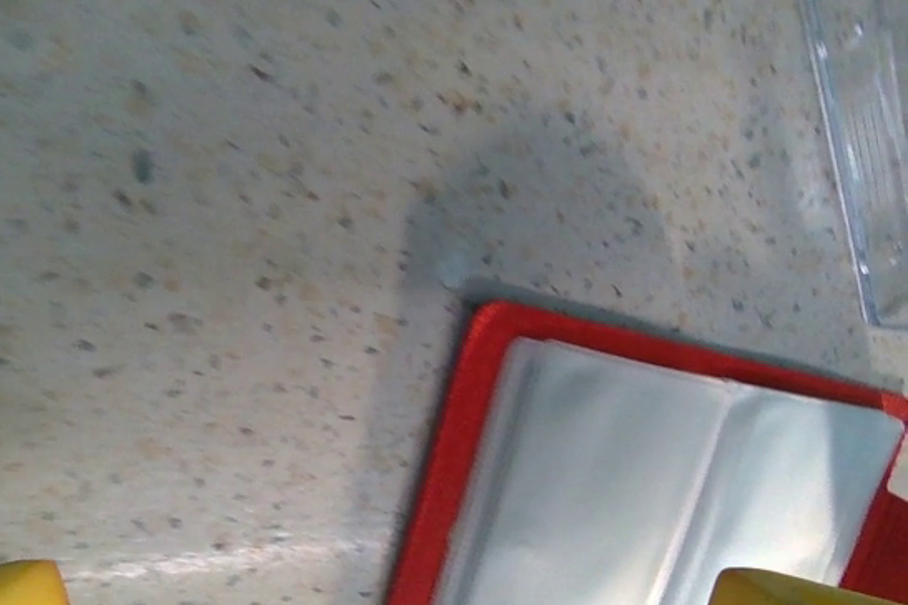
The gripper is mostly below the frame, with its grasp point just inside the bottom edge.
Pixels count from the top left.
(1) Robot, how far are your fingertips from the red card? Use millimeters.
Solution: 193
